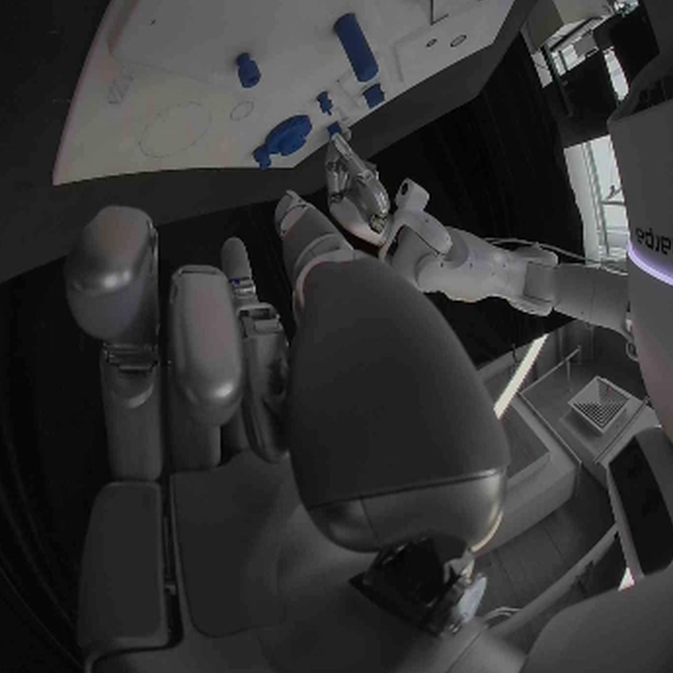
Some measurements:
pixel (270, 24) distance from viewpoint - 3.8 in
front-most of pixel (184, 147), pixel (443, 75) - Pixel (184, 147)
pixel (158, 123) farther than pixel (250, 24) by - 1.7 in
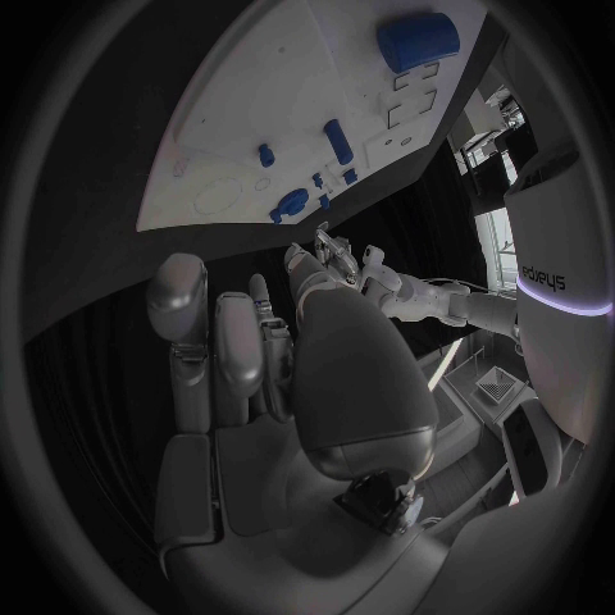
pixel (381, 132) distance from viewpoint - 7.5 in
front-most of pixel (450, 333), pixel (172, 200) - Pixel (172, 200)
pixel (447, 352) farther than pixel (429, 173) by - 14.8 in
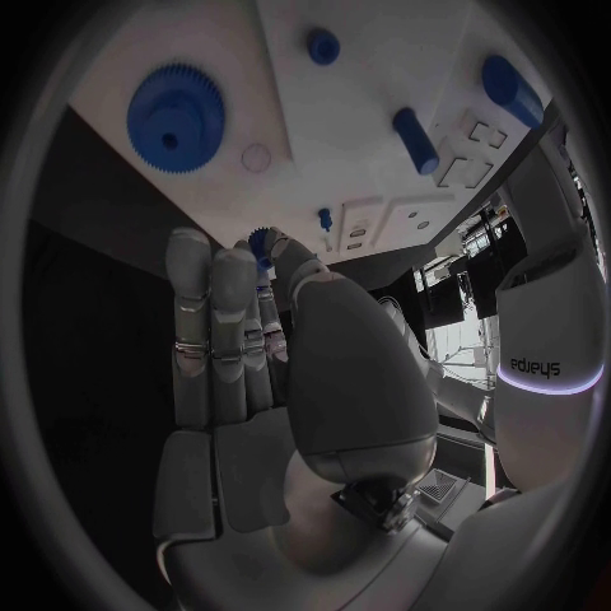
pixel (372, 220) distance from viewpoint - 8.0 in
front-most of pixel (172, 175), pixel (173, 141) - Pixel (173, 141)
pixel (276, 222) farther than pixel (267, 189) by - 1.9 in
